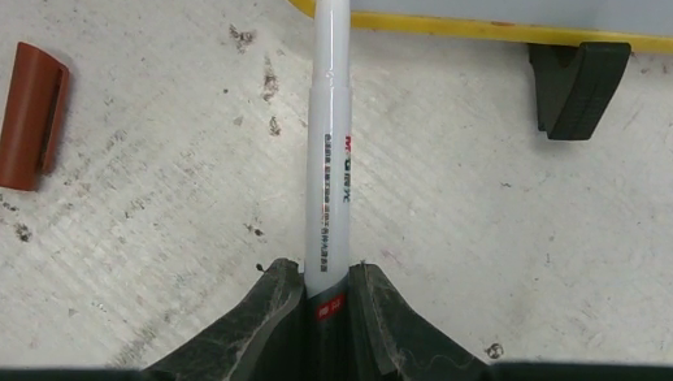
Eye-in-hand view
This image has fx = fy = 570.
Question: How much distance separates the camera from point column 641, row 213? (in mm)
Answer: 178 mm

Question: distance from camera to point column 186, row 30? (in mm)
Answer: 175 mm

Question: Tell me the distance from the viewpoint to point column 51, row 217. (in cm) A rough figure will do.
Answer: 17 cm

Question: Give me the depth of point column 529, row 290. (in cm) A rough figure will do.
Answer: 17 cm

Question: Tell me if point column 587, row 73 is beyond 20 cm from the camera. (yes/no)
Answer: no

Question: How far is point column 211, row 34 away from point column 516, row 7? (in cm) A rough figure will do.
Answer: 9 cm

